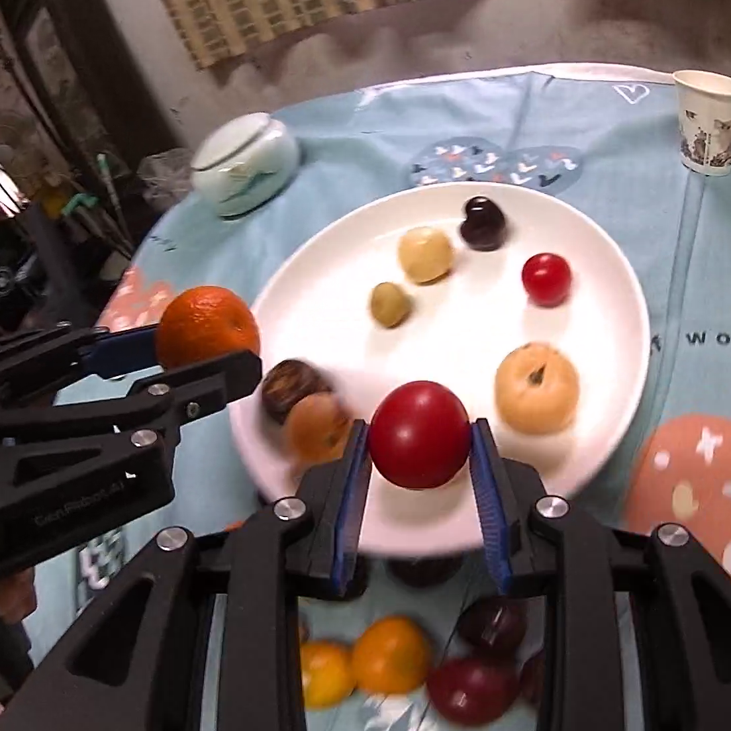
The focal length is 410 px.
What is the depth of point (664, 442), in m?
0.180
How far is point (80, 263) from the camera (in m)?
2.052
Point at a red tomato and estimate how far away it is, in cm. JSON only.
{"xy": [418, 429], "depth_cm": 11.1}
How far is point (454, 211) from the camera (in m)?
0.296
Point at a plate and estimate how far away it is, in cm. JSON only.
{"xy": [466, 322], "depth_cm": 25.6}
